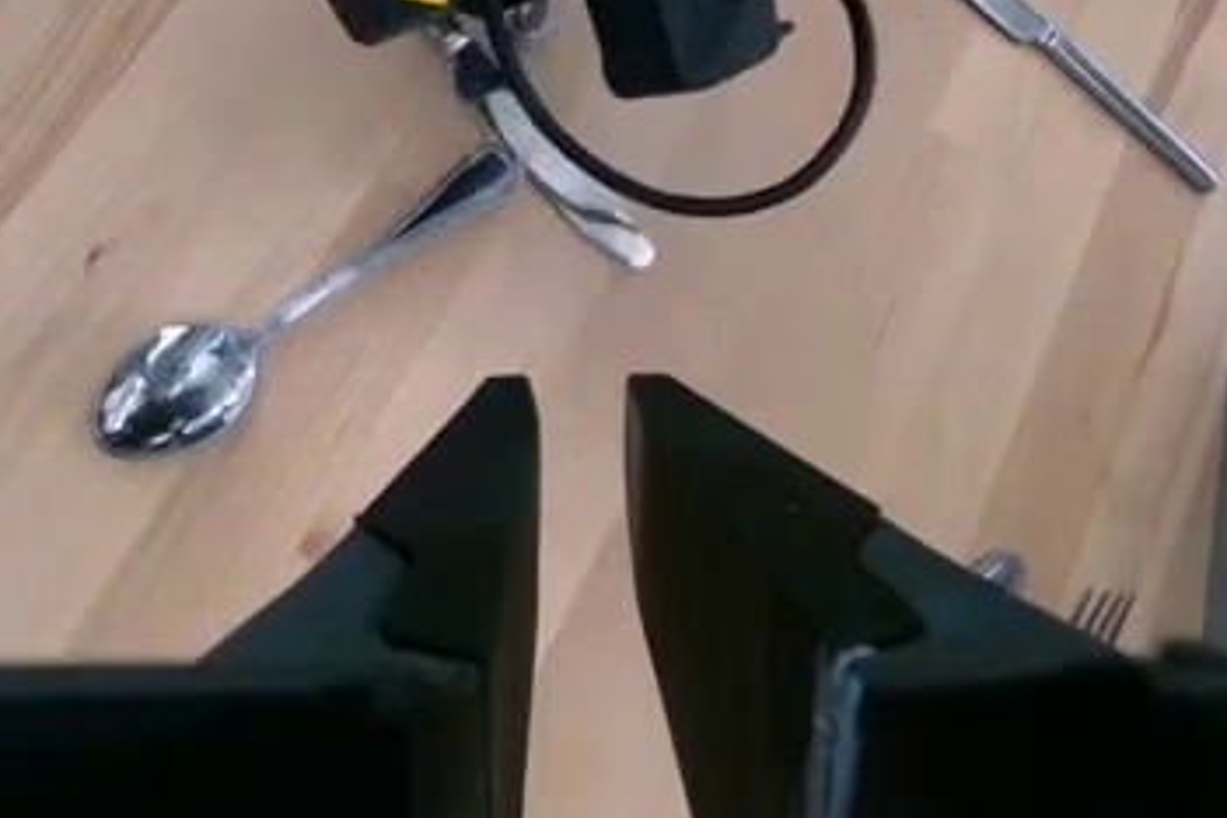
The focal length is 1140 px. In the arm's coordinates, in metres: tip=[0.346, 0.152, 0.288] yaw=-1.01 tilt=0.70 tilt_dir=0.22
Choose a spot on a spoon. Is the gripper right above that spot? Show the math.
Spoon: pixel (183, 379)
Where the gripper would land: (266, 541)
Gap right in the image ≈ -0.031 m
Gap up in the image ≈ 0.049 m
Image right, in the arm's axes = (cos(yaw), sin(yaw)) = (cos(-1.01), sin(-1.01)) = (0.532, -0.847)
Image up, in the arm's axes = (-sin(yaw), cos(yaw)) = (0.847, 0.532)
Move = gap right × image right + gap up × image up = -0.031 × (0.532, -0.847) + 0.049 × (0.847, 0.532) = (0.025, 0.052) m
Goal = tip + move = (0.346, 0.152) + (0.025, 0.052) = (0.371, 0.204) m
Length of the move = √(0.025² + 0.052²) = 0.058 m
Lined up (within 0.02 m)? 0.058 ≥ 0.02, so no
